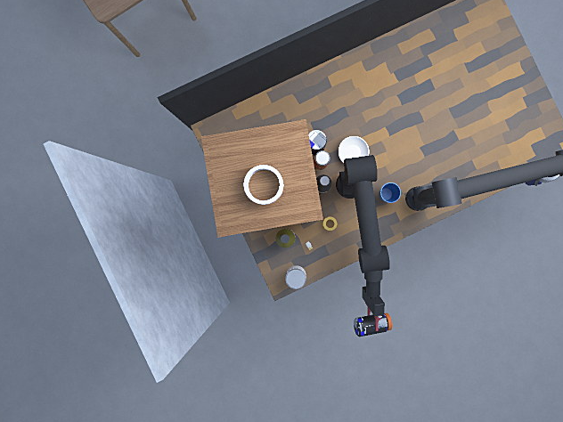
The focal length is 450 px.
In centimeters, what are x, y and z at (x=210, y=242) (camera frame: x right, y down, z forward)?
(-39.9, 17.9, 256.1)

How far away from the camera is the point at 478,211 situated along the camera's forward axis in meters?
2.50

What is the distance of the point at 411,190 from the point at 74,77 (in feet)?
6.67

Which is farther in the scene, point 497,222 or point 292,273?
point 497,222

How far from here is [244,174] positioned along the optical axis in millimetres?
1088

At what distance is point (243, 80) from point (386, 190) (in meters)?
0.66

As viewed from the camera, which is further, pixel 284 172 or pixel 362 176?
pixel 362 176

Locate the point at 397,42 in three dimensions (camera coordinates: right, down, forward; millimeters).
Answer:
(446, -648, 1700)

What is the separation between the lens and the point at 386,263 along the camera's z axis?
1.45 m

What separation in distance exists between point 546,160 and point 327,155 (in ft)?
2.24

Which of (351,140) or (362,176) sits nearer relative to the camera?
(362,176)

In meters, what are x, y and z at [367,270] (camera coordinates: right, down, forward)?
(0.282, 0.195, 1.459)

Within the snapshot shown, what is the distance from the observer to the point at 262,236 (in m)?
1.70

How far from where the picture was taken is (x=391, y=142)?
1.69 metres

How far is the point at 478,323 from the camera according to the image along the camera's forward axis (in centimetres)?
248.7

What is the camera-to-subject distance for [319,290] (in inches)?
99.57

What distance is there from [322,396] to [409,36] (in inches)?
75.46

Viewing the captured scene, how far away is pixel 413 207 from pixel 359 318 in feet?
1.49

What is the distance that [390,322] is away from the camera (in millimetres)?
1563

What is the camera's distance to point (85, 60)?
8.585ft

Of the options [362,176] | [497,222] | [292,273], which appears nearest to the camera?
[362,176]

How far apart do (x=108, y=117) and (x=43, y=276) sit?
37.78 inches

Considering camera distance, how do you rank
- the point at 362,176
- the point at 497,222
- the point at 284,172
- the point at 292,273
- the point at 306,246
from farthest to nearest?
the point at 497,222
the point at 306,246
the point at 292,273
the point at 362,176
the point at 284,172
